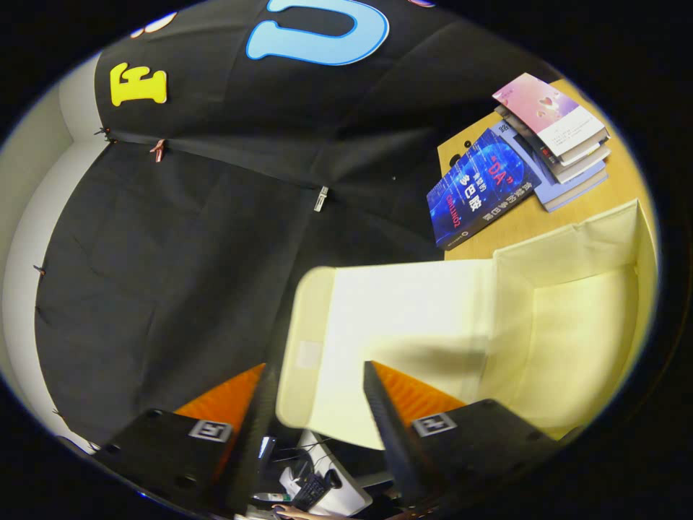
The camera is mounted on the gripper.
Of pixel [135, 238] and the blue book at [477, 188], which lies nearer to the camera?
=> The blue book at [477, 188]
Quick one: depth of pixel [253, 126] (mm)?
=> 626 mm
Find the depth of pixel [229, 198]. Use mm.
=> 724 mm
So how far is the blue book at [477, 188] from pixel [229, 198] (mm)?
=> 738 mm
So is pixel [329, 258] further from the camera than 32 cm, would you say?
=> Yes
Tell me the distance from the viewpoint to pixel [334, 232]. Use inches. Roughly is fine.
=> 33 in
